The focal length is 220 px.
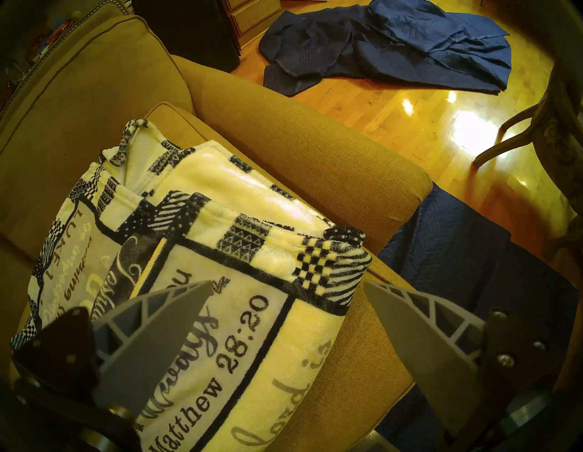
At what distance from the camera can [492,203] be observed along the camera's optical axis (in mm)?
882

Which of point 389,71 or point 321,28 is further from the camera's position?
point 321,28

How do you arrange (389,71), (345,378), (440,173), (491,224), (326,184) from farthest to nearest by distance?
(389,71), (440,173), (491,224), (326,184), (345,378)

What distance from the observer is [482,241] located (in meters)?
0.824

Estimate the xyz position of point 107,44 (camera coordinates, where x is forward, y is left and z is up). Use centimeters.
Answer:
(35.8, 39.2, 39.1)

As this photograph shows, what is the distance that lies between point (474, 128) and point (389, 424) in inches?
56.56

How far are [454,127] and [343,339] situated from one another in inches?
50.91

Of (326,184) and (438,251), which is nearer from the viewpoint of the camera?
(326,184)

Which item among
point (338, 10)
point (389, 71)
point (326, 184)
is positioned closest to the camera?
point (326, 184)

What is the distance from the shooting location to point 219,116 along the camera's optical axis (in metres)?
0.504

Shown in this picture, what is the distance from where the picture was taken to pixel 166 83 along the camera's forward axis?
482 mm

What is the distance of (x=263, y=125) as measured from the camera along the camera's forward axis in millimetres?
445

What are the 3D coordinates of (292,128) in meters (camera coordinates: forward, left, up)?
(0.417, -0.009, 0.182)

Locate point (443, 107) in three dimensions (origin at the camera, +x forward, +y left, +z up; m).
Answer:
(1.078, -0.860, 0.639)

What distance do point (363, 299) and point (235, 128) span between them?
1.404 feet

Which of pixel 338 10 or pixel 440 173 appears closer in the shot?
pixel 440 173

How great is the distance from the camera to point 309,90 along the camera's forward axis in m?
1.295

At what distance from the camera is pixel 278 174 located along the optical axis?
1.448ft

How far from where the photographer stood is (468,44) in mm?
1137

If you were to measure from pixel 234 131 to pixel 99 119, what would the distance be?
0.970 ft

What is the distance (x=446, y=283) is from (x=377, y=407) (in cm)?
76.0

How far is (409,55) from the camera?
1.204m

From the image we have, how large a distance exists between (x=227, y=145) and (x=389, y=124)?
1029 millimetres
